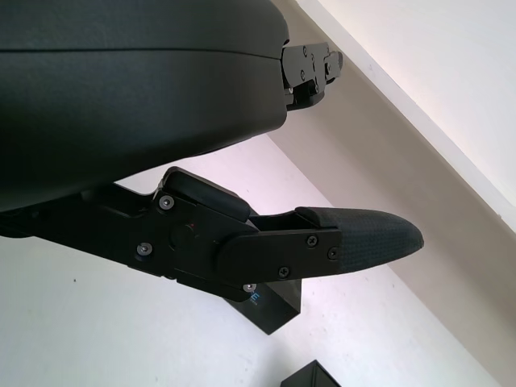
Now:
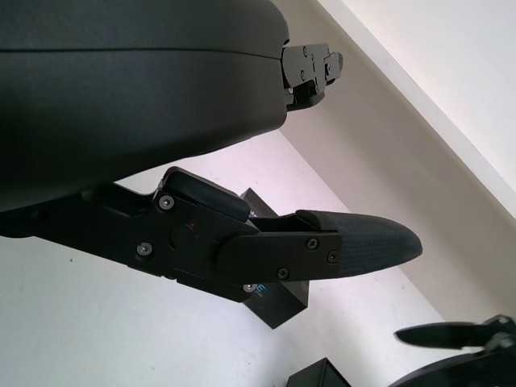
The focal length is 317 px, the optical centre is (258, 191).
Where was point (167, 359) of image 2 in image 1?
[168, 369]
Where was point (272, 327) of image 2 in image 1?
[268, 333]
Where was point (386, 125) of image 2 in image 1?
[374, 129]
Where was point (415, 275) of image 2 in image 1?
[406, 274]
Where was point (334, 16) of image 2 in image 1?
[321, 26]
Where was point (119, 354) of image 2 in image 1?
[124, 366]
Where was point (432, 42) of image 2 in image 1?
[415, 49]
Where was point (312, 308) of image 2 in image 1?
[305, 312]
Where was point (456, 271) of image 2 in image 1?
[446, 268]
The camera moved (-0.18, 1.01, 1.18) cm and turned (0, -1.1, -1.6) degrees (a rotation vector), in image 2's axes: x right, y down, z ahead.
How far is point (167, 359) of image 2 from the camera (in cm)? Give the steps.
Match in image 1: (168, 369)
Lens distortion: small
Without the rotation = (168, 369) rotated by (0, 1.1, 1.6) degrees = (170, 366)
Parallax in y = 366 - 359 = 7 px, too small to triangulate
Depth by eye ≈ 16.5 cm
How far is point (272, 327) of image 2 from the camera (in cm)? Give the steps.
Match in image 1: (268, 333)
Lens distortion: small
Without the rotation = (268, 333) rotated by (0, 1.1, 1.6) degrees = (270, 333)
Parallax in y = 333 - 327 = 6 px, too small to triangulate
Depth by eye ≈ 23.3 cm
